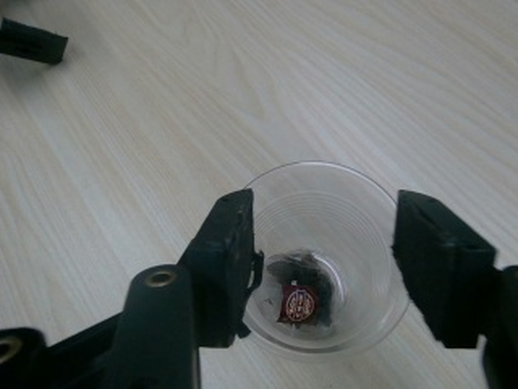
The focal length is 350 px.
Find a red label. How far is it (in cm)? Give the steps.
Position in the image: (298, 307)
Endpoints: (296, 323), (300, 286)
Size in pixels = √((300 − 296)² + (323 − 286)²) = 37 px
Actual size ≈ 1.8 cm
Depth = focal length × actual size ÷ size in pixels = 350 × 1.8 ÷ 37 = 17.0 cm
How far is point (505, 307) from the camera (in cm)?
6.3
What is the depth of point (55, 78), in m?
0.27
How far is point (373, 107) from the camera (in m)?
0.26
